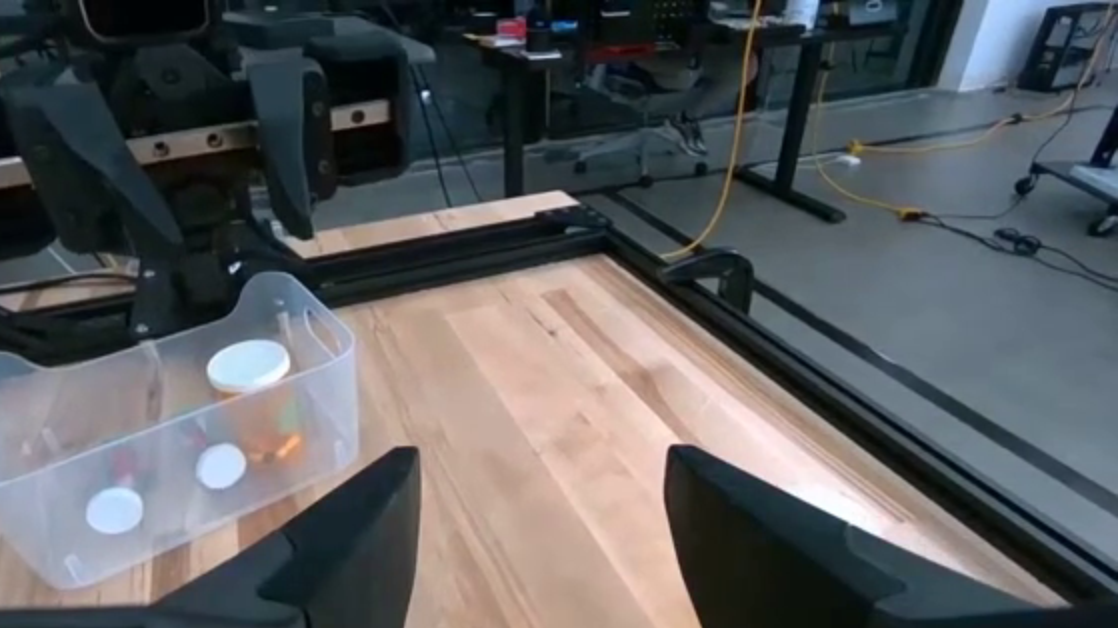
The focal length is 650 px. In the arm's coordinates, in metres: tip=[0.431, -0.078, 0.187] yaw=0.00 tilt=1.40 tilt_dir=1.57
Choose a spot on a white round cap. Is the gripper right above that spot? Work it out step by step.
White round cap: pixel (249, 367)
Where the gripper would land: below the picture
Gap right in the picture ~ -0.151 m
Gap up in the picture ~ 0.228 m
Picture right, in the arm's axes = (cos(yaw), sin(yaw)) = (cos(0.00), sin(0.00)) = (1.000, 0.000)
Picture up, in the arm's axes = (-sin(yaw), cos(yaw)) = (0.000, 1.000)
Move = gap right * picture right + gap up * picture up = -0.151 * (1.000, 0.000) + 0.228 * (0.000, 1.000) = (-0.151, 0.228) m
New position = tip + move = (0.431, -0.078) + (-0.151, 0.228) = (0.280, 0.150) m
Length of the move = sqrt((-0.151)**2 + 0.228**2) = 0.273 m
Lined up (within 0.02 m)? 0.273 >= 0.02, so no
